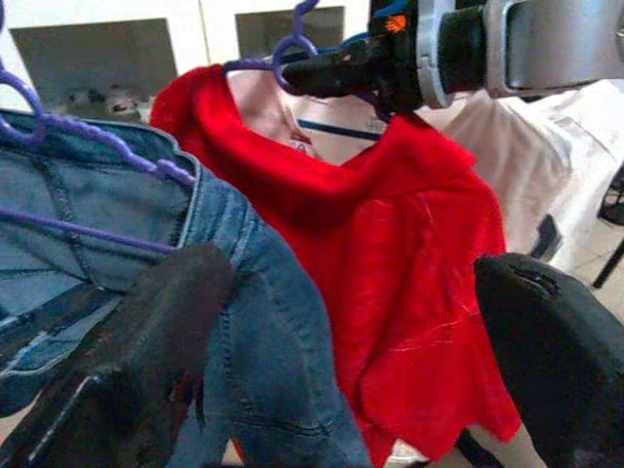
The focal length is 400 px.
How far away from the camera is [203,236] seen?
20.5cm

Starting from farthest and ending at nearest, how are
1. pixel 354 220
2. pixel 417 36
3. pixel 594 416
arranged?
pixel 354 220
pixel 417 36
pixel 594 416

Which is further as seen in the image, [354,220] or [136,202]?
[354,220]

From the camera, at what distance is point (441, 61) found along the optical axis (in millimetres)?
232

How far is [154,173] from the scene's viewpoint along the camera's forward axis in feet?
0.73

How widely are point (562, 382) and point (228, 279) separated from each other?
2.89 inches

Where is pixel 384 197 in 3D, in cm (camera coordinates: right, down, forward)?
(5.4, -3.1, 31.0)

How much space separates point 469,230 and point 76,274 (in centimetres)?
28.0

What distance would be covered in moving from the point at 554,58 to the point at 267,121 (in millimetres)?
258

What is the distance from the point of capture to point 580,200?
1.573 feet

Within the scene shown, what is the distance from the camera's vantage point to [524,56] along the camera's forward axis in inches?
8.27

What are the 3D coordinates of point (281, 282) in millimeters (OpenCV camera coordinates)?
(-21, 27, 237)

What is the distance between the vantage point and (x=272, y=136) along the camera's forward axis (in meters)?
0.40

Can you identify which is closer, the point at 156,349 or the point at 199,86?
the point at 156,349

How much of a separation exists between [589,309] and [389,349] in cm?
30.8

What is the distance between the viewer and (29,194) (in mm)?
242

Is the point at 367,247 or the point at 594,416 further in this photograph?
the point at 367,247

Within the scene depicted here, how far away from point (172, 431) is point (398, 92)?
0.23 m

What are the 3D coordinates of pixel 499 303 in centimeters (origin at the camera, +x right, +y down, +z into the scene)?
(4.1, 1.5, 8.7)

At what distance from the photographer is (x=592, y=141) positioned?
451 mm

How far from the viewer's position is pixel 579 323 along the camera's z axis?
0.217 feet

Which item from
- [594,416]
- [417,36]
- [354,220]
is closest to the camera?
[594,416]

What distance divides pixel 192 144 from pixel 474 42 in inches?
9.72
